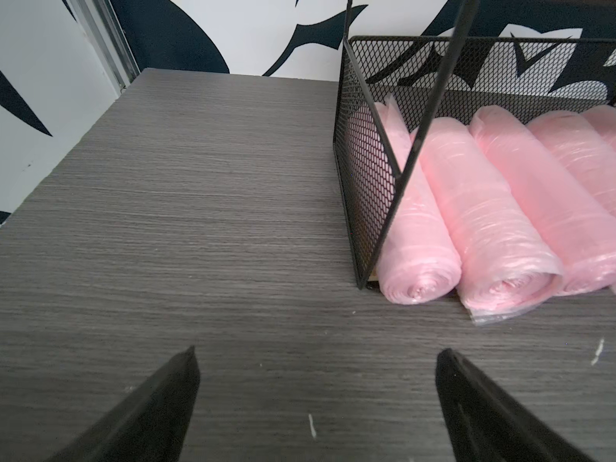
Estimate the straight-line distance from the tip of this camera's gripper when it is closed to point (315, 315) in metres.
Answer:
0.072

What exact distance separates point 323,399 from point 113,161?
0.890 ft

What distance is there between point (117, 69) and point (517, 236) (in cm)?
50.7

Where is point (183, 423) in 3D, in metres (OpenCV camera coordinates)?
(-0.041, 0.059, 0.087)

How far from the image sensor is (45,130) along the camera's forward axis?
0.299 m

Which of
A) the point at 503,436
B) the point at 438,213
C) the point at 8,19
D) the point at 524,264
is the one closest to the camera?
the point at 503,436

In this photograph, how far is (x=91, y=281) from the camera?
179mm

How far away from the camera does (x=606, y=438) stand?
0.451 ft

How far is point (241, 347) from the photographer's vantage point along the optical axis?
15.7cm

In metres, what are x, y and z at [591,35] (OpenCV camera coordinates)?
(0.397, -0.256, 0.343)

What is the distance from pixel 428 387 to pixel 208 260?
160 millimetres

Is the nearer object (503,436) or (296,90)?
(503,436)

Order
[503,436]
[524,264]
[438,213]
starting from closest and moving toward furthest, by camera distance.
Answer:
[503,436]
[524,264]
[438,213]

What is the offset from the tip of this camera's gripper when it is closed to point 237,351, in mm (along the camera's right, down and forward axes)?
(-43, 19, 59)

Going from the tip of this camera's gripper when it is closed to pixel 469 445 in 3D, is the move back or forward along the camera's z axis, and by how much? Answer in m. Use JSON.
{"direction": "back", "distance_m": 0.022}

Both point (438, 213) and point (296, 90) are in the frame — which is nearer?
point (438, 213)

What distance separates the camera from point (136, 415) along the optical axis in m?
0.064

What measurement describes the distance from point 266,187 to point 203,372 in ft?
0.475

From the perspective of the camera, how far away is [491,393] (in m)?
0.066

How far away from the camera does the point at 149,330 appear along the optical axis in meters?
0.161

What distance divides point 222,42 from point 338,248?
0.340m

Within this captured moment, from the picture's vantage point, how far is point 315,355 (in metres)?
0.156

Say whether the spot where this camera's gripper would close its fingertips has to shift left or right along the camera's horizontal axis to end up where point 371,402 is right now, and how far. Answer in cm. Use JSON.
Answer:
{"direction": "right", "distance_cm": 3.3}

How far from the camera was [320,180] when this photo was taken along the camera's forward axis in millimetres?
246

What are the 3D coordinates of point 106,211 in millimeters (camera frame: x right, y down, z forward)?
(-167, -16, 216)

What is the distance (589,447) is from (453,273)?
110 mm

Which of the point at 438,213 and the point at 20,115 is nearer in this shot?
the point at 438,213
